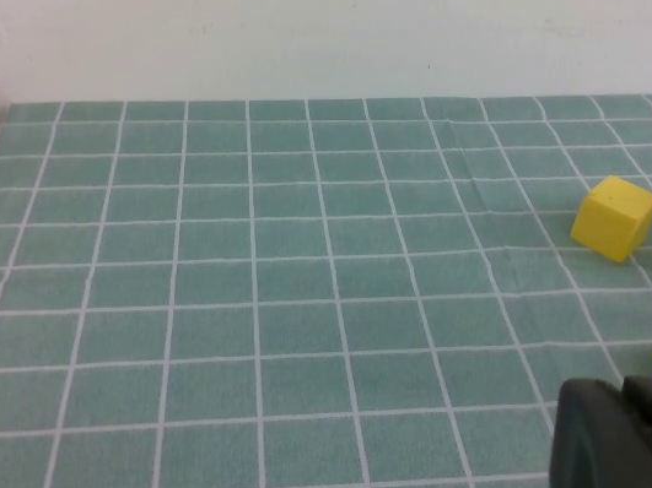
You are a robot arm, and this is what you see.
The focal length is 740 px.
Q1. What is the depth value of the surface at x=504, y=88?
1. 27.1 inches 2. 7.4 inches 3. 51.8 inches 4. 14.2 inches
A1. 1

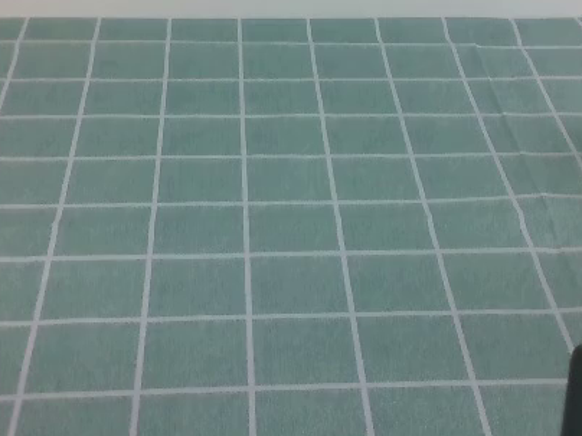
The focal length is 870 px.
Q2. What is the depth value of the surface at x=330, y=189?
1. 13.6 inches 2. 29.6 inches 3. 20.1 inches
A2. 3

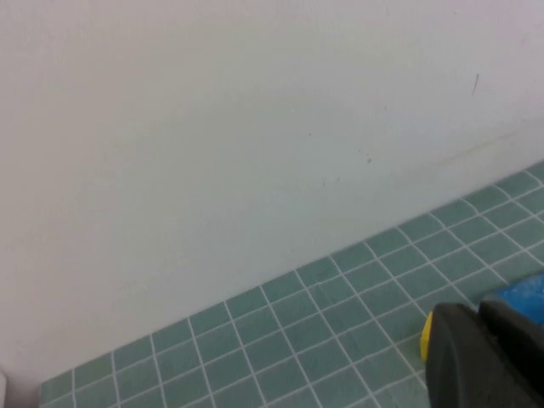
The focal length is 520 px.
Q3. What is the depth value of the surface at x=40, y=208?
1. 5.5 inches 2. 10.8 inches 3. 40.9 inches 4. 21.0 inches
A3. 4

